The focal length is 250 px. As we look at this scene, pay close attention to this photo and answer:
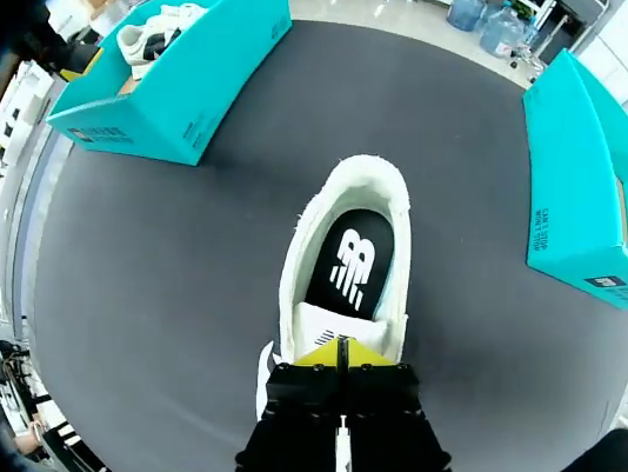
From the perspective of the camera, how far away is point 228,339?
0.753ft

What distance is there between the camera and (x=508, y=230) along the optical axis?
220 mm

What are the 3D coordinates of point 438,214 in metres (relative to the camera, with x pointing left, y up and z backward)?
(-0.127, 0.023, -0.232)

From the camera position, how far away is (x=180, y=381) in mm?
225

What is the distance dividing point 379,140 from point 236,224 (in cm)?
17.8

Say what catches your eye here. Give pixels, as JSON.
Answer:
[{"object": "black insole", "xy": [351, 266]}, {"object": "tongue", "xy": [329, 328]}]

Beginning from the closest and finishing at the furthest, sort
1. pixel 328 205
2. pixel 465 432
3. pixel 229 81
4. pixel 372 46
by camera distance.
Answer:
1. pixel 328 205
2. pixel 465 432
3. pixel 229 81
4. pixel 372 46

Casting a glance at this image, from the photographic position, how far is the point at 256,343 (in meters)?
0.226

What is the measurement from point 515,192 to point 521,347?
0.193 metres

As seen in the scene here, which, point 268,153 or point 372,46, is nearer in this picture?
point 268,153

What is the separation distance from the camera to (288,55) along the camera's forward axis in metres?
0.297

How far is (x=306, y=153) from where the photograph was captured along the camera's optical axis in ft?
0.847

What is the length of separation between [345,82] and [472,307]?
30.8 centimetres

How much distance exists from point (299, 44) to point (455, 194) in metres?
0.321

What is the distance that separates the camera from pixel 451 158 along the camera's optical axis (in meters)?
0.242

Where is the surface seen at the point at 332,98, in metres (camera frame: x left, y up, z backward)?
(-0.018, 0.170, -0.271)

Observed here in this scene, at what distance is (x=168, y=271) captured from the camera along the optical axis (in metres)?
0.250

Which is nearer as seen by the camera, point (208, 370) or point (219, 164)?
point (208, 370)
